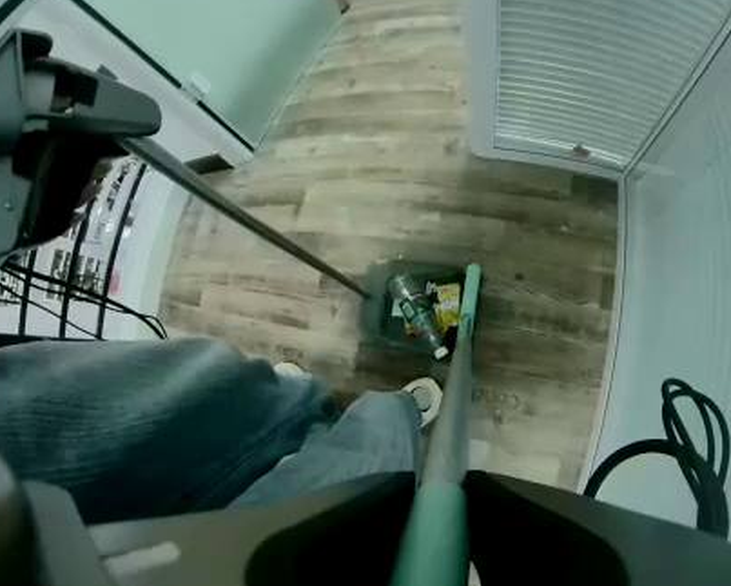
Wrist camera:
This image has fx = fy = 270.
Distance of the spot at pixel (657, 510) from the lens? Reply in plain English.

Its depth is about 19.9cm.

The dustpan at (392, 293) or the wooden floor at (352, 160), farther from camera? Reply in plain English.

I'd go with the wooden floor.

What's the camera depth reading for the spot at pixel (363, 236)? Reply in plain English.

87.8cm, roughly.

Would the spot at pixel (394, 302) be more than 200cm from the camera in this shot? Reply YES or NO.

NO.

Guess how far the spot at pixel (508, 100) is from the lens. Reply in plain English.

Roughly 57.5cm from the viewpoint.

